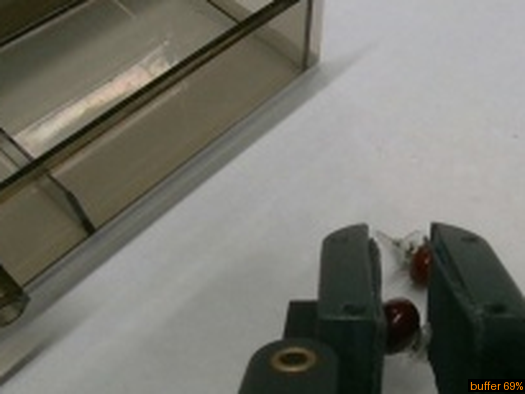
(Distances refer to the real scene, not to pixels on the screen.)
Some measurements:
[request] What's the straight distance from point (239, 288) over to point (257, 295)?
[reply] About 0.4 cm
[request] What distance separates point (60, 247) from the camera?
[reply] About 12.7 cm
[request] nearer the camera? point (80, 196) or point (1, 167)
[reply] Point (80, 196)
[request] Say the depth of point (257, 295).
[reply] About 12.6 cm
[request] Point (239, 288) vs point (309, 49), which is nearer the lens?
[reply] Point (239, 288)
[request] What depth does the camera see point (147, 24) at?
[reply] About 17.3 cm
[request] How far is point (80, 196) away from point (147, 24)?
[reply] About 7.2 cm
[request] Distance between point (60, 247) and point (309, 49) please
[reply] About 8.1 cm
